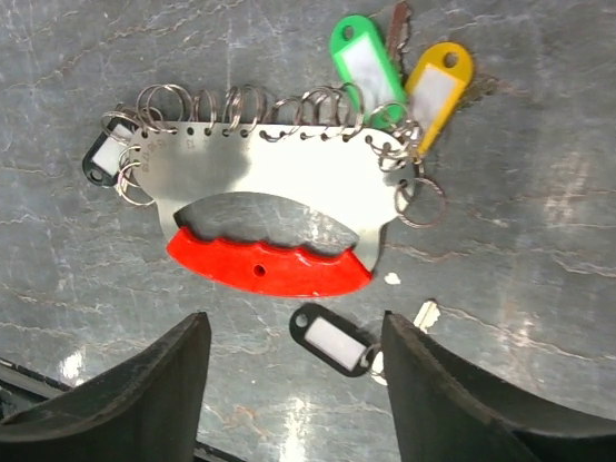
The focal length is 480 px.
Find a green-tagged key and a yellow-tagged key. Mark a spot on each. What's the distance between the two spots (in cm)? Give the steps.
Green-tagged key: at (357, 49), depth ≈ 20.2 cm
Yellow-tagged key: at (443, 75), depth ≈ 19.2 cm
Gap across the image ≈ 3.6 cm
Depth gap = 20.2 − 19.2 = 1.0 cm
Straight-line distance = √(gap across the image² + depth gap²) = √(3.6² + 1.0²) = 3.7 cm
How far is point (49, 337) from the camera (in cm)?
34.8
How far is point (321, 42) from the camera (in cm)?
21.1
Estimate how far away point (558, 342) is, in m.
0.214
